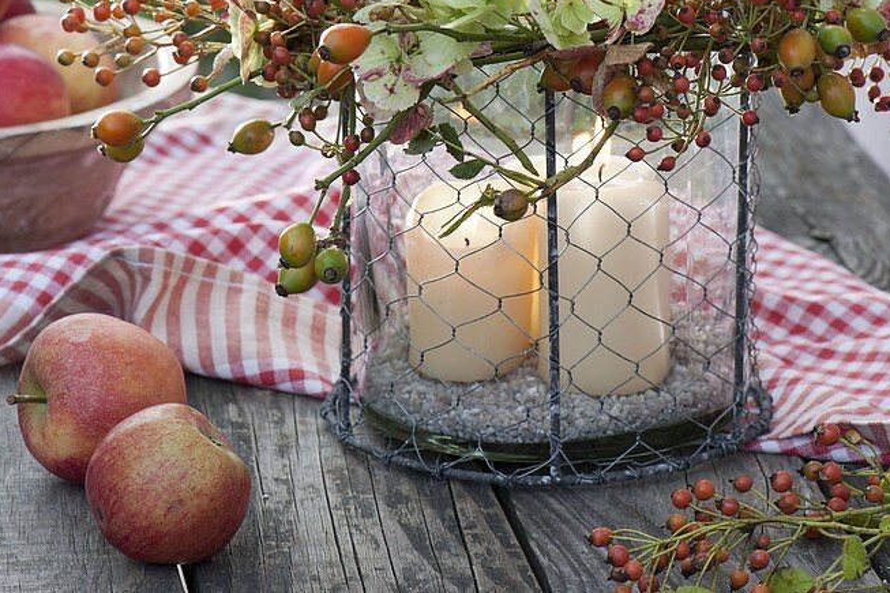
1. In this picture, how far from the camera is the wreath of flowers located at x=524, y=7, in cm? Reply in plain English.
Relative to the camera, the wreath of flowers located at x=524, y=7 sits at a depth of 111.1 centimeters.
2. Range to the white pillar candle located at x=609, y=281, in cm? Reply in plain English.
The range from the camera to the white pillar candle located at x=609, y=281 is 121.5 centimeters.
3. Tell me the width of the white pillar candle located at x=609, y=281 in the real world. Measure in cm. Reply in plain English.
From the image, the width of the white pillar candle located at x=609, y=281 is estimated at 5.9 centimeters.
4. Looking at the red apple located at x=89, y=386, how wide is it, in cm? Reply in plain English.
Edge to edge, the red apple located at x=89, y=386 spans 7.6 centimeters.
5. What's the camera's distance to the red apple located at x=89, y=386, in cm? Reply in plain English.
The z-distance from the camera to the red apple located at x=89, y=386 is 120.3 centimeters.
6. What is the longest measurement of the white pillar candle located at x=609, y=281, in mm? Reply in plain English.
The longest side of the white pillar candle located at x=609, y=281 is approximately 109 millimeters.
